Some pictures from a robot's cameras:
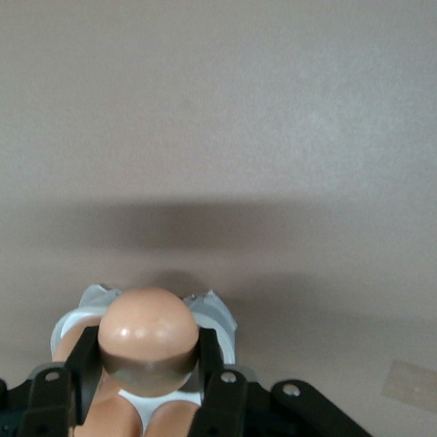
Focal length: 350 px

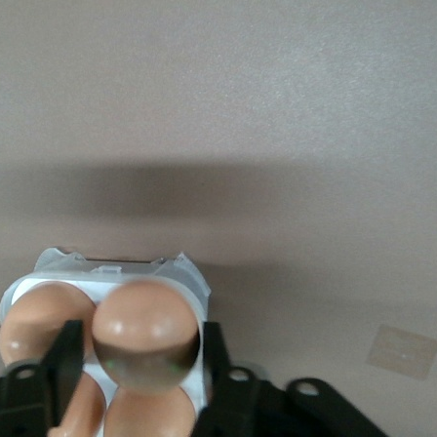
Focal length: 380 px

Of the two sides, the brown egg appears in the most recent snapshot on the left.
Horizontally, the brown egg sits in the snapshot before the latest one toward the left.
